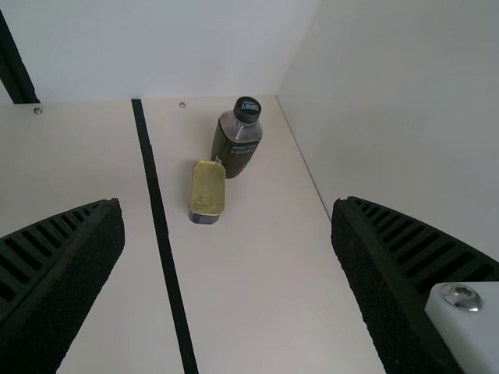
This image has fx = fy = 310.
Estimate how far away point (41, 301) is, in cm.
6.7
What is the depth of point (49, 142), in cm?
51.7
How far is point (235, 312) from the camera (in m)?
0.463
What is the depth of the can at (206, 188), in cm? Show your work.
Actual size ≈ 10.7 cm
Opposite edges: (206, 224), (207, 161)
Size in pixels = √((207 − 206)² + (224 − 161)²) = 63 px
Depth = focal length × actual size ÷ size in pixels = 310 × 10.7 ÷ 63 = 52.7 cm
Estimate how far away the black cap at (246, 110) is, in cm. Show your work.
Actual size ≈ 4.0 cm
Opposite edges: (234, 110), (260, 110)
Size in pixels = 260 − 234 = 26 px
Depth = focal length × actual size ÷ size in pixels = 310 × 4.0 ÷ 26 = 47.7 cm
